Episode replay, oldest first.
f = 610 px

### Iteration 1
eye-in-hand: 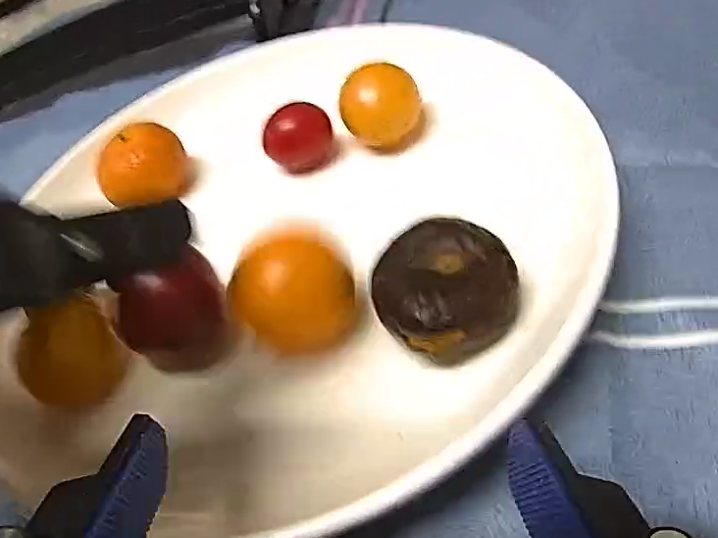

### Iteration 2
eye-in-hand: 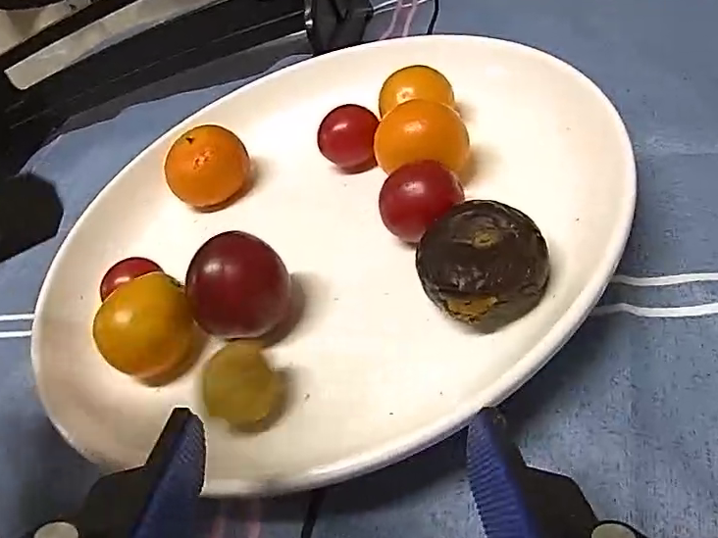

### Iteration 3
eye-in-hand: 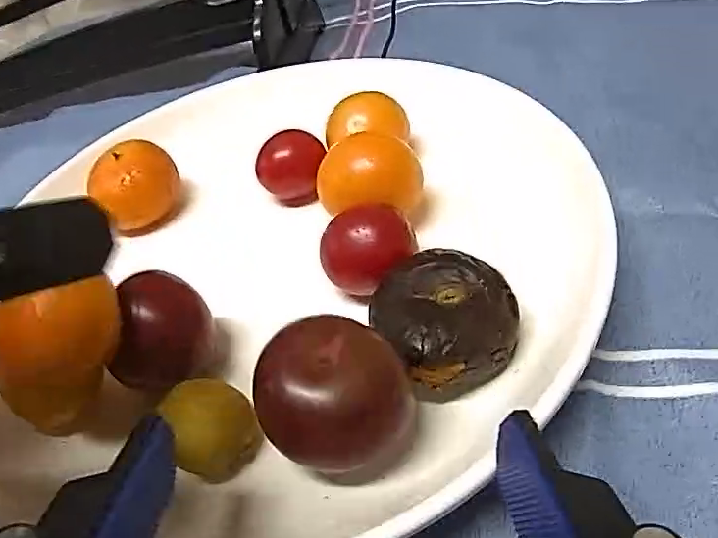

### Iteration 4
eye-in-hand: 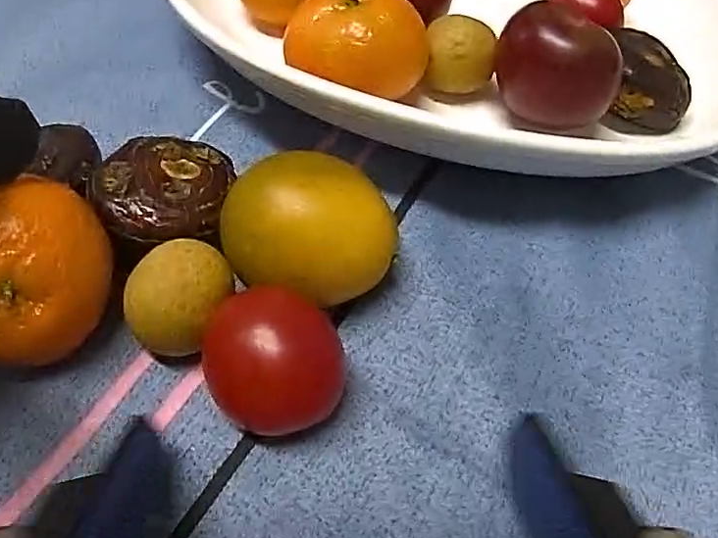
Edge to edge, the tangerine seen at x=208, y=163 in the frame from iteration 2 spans 45 mm.
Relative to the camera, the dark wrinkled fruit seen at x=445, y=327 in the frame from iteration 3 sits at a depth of 161 mm.
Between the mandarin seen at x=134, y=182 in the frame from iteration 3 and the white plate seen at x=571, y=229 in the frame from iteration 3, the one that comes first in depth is the white plate.
